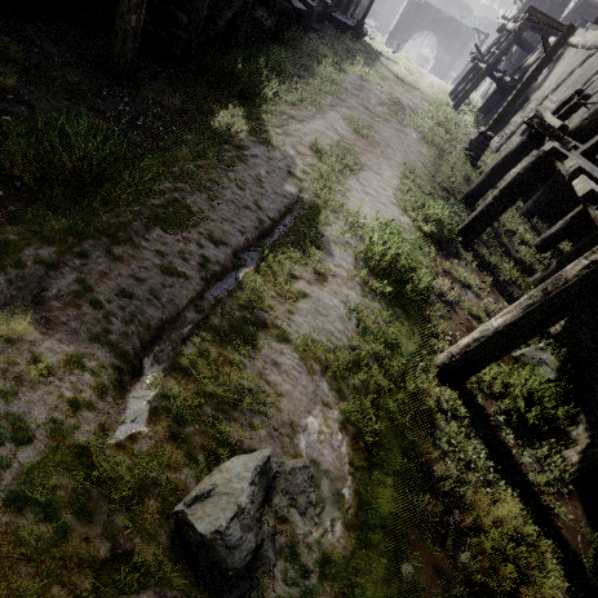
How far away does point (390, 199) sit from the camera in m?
8.64

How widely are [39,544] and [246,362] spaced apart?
208cm

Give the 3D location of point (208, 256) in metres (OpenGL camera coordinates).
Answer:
(-1.11, 0.53, -5.00)

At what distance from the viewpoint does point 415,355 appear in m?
5.94

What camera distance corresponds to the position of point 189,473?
3.28 metres

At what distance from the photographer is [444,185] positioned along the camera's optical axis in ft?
37.3

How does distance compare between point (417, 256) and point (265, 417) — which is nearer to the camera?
point (265, 417)

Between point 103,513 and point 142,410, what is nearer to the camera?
point 103,513

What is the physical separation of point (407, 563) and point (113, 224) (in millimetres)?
4443

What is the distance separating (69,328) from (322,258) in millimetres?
3525

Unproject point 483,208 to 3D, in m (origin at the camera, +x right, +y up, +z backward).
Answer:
(4.02, 1.99, -8.96)

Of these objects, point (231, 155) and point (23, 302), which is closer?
point (23, 302)

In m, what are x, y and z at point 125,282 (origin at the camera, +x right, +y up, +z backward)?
(-1.74, 0.18, -4.12)

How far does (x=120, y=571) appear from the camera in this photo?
272 centimetres

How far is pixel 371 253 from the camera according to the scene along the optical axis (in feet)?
20.9

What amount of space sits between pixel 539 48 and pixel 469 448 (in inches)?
1065

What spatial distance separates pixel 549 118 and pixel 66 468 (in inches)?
400

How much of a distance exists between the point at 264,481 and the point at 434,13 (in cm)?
4813

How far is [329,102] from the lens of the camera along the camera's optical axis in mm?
11745

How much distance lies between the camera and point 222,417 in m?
3.70

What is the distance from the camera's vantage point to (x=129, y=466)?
10.1ft

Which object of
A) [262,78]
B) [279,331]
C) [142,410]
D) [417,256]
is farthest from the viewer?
[262,78]

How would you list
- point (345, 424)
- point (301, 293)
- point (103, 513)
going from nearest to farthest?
point (103, 513), point (345, 424), point (301, 293)
